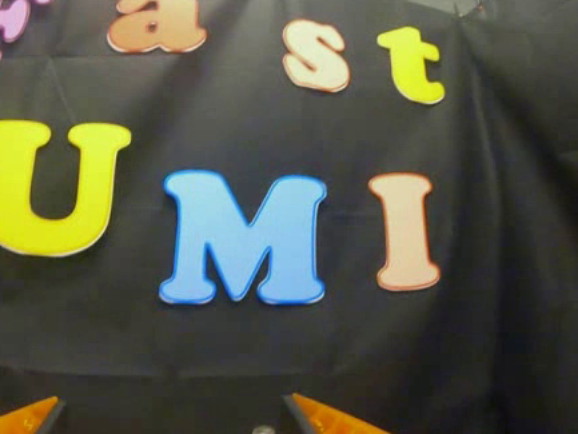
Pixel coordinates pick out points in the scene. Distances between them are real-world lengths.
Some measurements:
Going straight from the spot at <377, 395> to the spot at <461, 395> covers 23.7 centimeters.
Going straight from the spot at <196, 290> to the spot at <513, 46> covers 99.5 centimeters.
Going straight from the spot at <486, 282> to the spot at <410, 367> covers 28.6 centimeters.
